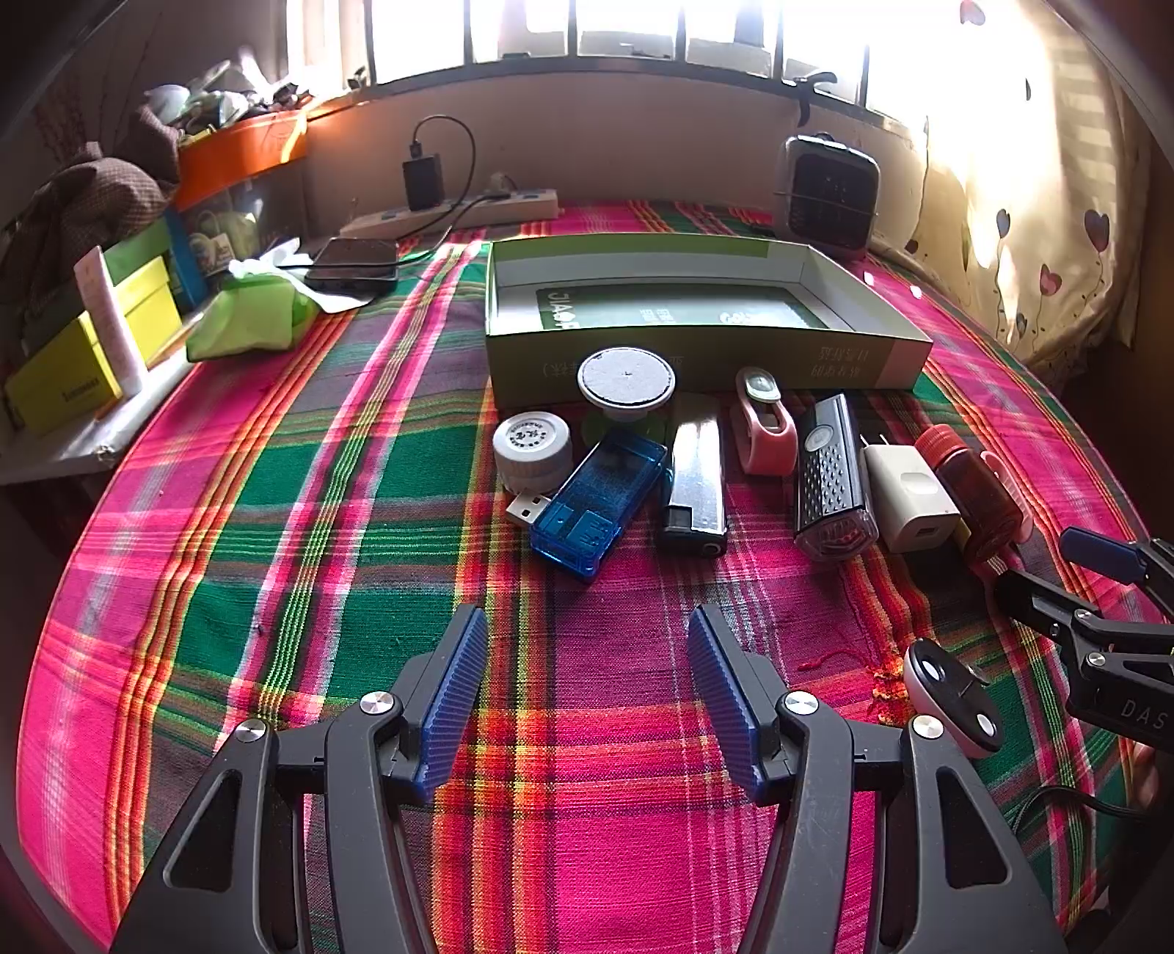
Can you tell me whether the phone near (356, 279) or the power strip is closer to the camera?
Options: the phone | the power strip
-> the phone
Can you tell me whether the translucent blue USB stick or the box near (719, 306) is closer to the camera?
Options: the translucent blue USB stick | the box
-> the translucent blue USB stick
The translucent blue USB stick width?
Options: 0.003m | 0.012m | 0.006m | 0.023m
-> 0.023m
